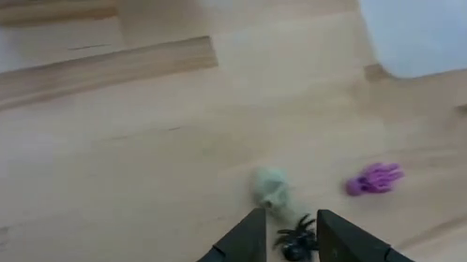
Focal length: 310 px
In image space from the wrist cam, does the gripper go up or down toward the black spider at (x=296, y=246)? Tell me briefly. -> In the picture, down.
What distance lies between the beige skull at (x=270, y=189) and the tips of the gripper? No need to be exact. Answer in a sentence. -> I'd put it at 3 in.
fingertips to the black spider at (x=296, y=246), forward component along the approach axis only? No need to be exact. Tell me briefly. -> Around 2 in to go.
